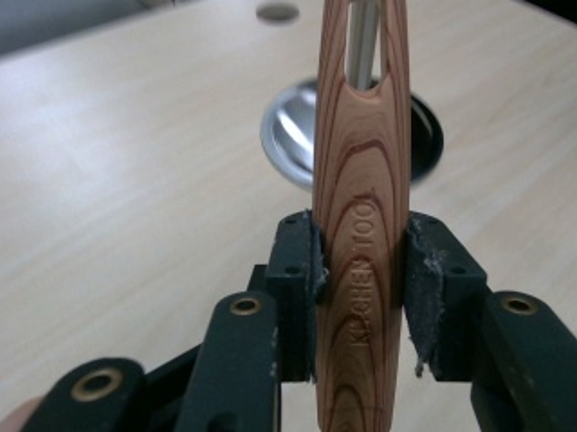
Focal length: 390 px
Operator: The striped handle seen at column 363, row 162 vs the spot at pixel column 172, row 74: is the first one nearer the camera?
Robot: Yes
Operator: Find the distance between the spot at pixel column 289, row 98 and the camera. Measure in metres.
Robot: The depth is 0.327 metres.
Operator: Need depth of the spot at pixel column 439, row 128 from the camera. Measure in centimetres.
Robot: Somewhere near 31.0 centimetres.
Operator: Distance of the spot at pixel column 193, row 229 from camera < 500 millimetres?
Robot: Yes
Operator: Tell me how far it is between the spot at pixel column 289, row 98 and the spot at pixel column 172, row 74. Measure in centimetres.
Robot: Around 10.7 centimetres.
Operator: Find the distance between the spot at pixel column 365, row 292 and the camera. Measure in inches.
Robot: Maybe 3.7 inches.
